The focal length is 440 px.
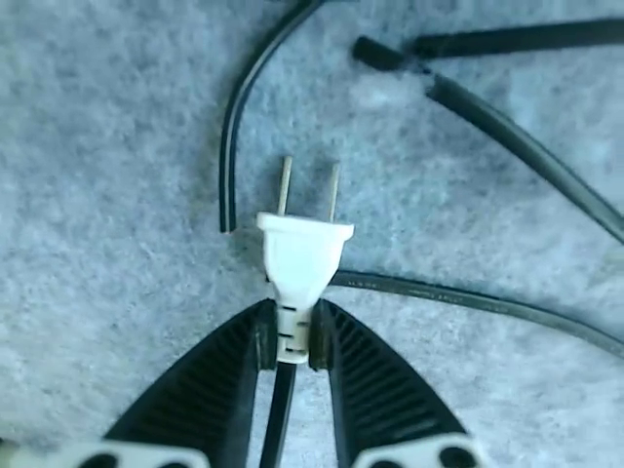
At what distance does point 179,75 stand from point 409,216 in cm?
6.9

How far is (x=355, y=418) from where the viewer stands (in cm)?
8.6

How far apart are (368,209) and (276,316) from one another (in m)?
0.038

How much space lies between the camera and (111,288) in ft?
0.422

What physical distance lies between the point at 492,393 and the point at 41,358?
0.147 meters

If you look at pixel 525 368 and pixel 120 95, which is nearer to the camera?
pixel 120 95

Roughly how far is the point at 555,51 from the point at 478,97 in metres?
0.020

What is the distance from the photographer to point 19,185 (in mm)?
114

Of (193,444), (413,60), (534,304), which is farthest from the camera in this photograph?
(534,304)

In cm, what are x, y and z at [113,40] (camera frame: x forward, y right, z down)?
(10.1, -4.8, -4.4)

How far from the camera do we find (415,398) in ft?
0.296

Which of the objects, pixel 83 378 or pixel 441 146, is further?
pixel 83 378

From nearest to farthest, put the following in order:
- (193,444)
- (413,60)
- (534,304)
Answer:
(193,444) < (413,60) < (534,304)

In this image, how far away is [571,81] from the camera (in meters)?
0.108

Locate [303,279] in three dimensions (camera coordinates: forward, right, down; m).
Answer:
(0.112, -0.005, 0.011)

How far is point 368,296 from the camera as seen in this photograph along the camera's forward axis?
5.22 inches

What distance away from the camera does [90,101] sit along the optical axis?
0.349 feet

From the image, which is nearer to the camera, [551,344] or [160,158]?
[160,158]

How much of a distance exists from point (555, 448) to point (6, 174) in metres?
0.196

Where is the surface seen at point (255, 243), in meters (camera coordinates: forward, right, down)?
(0.125, -0.019, 0.002)

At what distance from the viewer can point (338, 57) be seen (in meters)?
0.104

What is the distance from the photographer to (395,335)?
139 millimetres

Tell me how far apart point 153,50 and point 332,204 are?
56 mm
